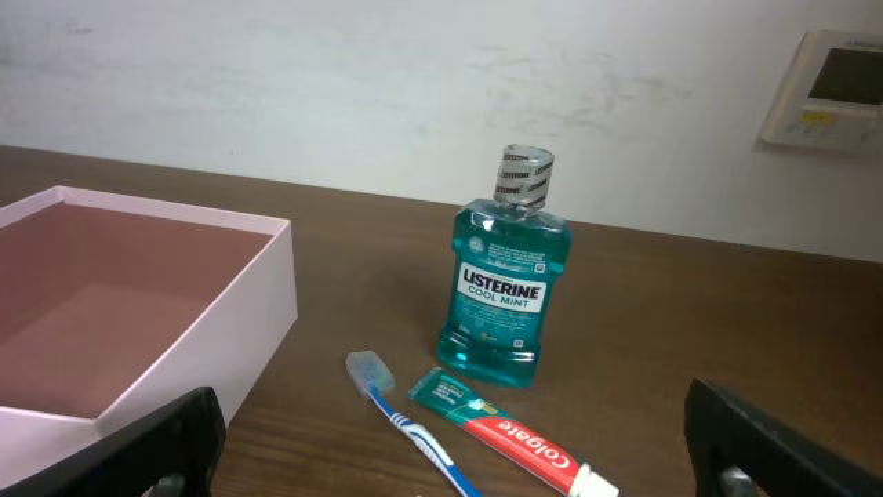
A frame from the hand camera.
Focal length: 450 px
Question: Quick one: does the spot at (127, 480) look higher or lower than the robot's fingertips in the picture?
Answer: The spot at (127, 480) is lower in the picture.

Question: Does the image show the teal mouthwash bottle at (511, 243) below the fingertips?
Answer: No.

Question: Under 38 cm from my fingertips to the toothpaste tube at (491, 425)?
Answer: Yes

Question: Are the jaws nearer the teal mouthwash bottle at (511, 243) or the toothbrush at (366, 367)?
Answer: The answer is the teal mouthwash bottle.

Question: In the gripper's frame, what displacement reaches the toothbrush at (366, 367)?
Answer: The gripper should go 5.4 cm left, 14.6 cm down and 19.0 cm forward.

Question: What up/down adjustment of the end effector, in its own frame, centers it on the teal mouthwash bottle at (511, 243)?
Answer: You'd move 4.3 cm down.

